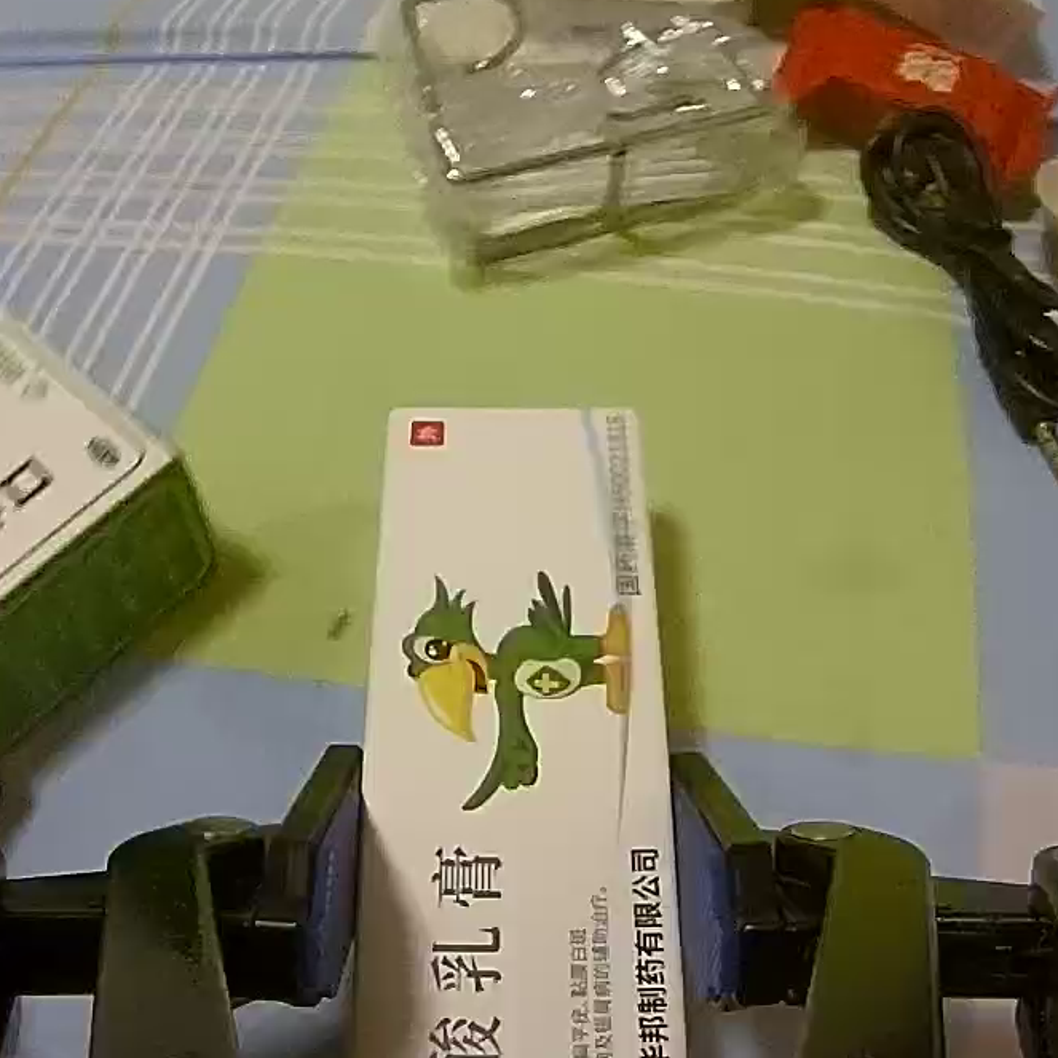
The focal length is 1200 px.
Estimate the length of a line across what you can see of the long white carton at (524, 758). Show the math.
Physical size ≈ 3.4 cm
Edges: (364, 758), (666, 758)
Size in pixels = 666 − 364 = 302 px
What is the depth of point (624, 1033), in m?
0.116
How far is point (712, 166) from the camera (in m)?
0.254
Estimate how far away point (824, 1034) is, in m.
0.067
